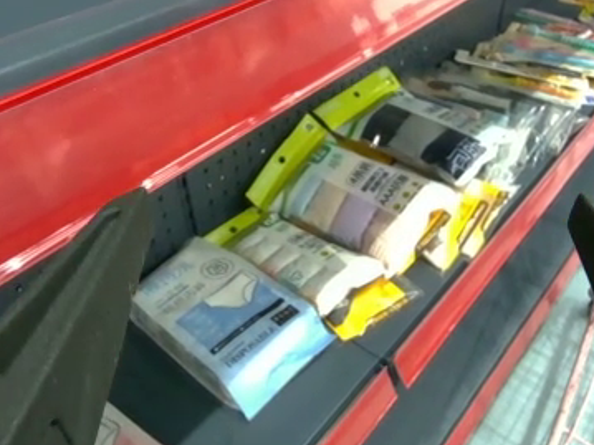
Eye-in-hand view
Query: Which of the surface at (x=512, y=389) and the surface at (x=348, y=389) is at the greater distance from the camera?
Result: My answer is the surface at (x=512, y=389).
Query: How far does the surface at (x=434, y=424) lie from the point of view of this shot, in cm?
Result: 90.4 cm or so.
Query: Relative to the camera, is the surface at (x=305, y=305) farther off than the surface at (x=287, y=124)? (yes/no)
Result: No.
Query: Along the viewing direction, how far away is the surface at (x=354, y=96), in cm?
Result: Estimated at 79.7 cm.
